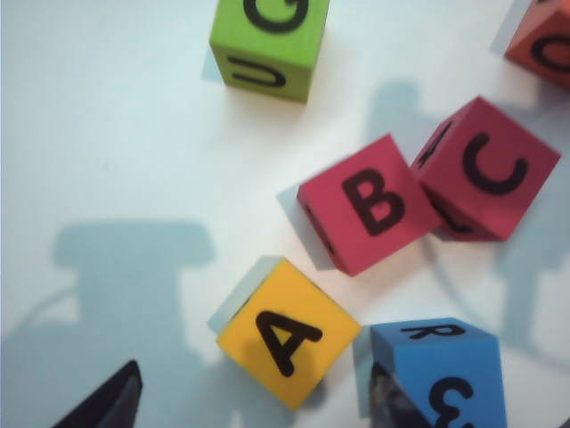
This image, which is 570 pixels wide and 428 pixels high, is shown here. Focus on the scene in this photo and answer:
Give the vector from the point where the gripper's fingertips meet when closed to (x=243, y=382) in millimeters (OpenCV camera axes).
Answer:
(-19, 59, 140)

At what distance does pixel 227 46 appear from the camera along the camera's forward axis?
196 millimetres

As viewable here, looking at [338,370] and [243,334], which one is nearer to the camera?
[243,334]

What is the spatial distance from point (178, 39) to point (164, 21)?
0.045 feet

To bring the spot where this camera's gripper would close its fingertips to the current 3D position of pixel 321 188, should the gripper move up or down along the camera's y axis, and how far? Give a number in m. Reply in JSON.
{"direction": "up", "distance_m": 0.051}

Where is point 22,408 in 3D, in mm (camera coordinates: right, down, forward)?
(-155, 111, 231)

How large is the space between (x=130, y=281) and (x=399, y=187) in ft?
0.527

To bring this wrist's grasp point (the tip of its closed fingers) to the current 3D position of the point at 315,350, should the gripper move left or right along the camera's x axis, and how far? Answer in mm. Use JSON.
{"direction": "right", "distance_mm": 20}

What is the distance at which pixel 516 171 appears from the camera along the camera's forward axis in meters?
0.196

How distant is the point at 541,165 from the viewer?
0.196 m

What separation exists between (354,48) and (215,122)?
3.78 inches

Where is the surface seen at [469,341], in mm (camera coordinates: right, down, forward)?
(82, 59, 189)

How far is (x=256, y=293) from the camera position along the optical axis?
18.9cm

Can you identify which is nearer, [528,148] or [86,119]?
[528,148]

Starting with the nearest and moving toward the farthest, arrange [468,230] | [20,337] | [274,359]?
1. [274,359]
2. [468,230]
3. [20,337]

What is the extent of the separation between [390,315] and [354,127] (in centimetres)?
11.5

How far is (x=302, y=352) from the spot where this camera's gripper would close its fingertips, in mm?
97

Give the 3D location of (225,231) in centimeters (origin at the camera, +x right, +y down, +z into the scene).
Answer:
(-4.0, 1.0, 24.0)

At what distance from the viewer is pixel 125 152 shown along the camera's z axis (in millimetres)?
241

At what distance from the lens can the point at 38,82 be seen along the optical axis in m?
0.241

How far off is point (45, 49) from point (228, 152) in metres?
0.125

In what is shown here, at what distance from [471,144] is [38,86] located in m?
0.245

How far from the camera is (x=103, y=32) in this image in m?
0.244

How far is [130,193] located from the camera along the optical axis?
240mm

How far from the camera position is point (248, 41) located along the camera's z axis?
19.5cm

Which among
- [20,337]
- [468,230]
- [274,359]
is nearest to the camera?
[274,359]
